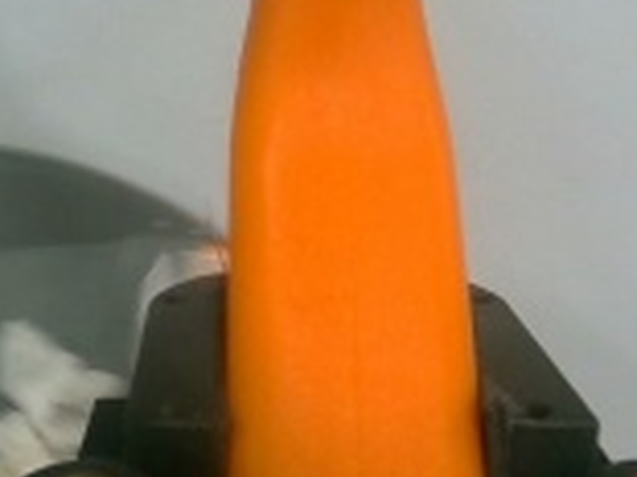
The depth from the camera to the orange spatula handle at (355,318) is 3 in.
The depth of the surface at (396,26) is 4 in.
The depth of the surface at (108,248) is 9 in.
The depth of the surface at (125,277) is 9 in.
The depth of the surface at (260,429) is 3 in.
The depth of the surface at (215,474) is 3 in.
